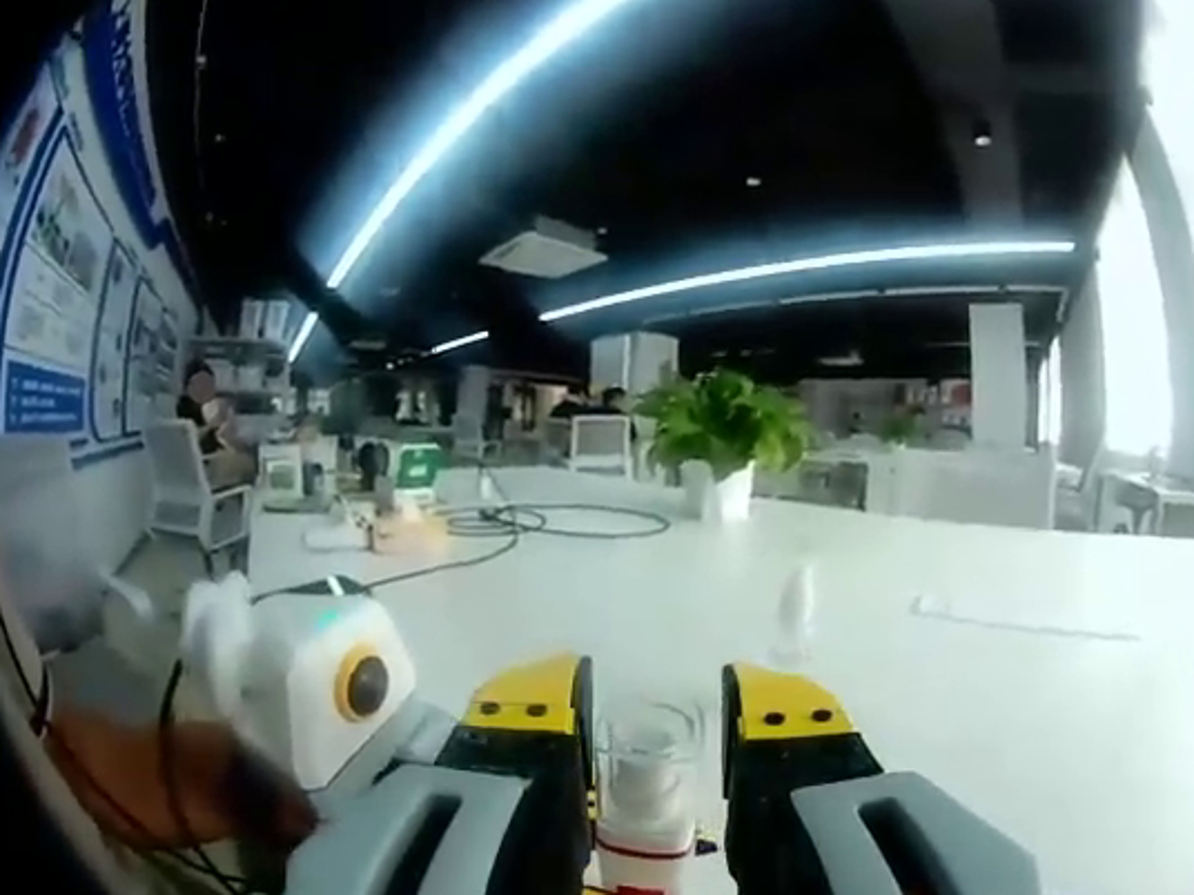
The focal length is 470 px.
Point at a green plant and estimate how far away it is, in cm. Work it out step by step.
Pixel: (716, 417)
Edges: (652, 435), (802, 412)
Size in pixels = √((802 − 652)² + (435 − 412)²) = 152 px
Real size ≈ 30.6 cm
Depth = focal length × real size / size in pixels = 470 × 30.6 / 152 = 94.6 cm
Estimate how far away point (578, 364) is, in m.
5.060
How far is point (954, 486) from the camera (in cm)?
104.4
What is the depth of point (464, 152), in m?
2.473
